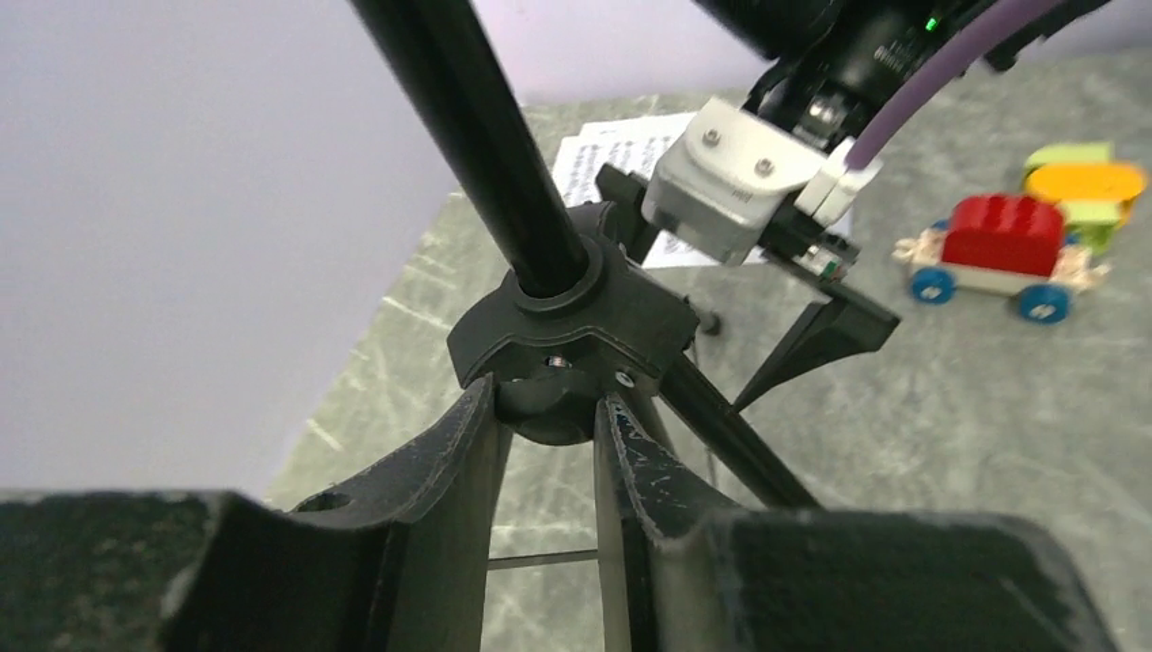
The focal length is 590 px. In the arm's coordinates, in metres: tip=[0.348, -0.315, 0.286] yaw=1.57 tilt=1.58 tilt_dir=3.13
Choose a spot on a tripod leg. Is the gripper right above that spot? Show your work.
Tripod leg: pixel (693, 397)
Where the gripper would land: (550, 398)
Error right in the image ≈ 0.032 m
Error up in the image ≈ 0.005 m
Image right, in the arm's axes = (cos(yaw), sin(yaw)) = (cos(1.57), sin(1.57)) = (0.001, 1.000)
Image up, in the arm's axes = (-sin(yaw), cos(yaw)) = (-1.000, 0.001)
Move = error right × image right + error up × image up = 0.032 × (0.001, 1.000) + 0.005 × (-1.000, 0.001) = (-0.005, 0.032) m
New position = tip + move = (0.348, -0.315) + (-0.005, 0.032) = (0.343, -0.283) m
Length of the move = √((-0.005)² + 0.032²) = 0.032 m
Lined up (within 0.02 m)? 0.032 ≥ 0.02, so no
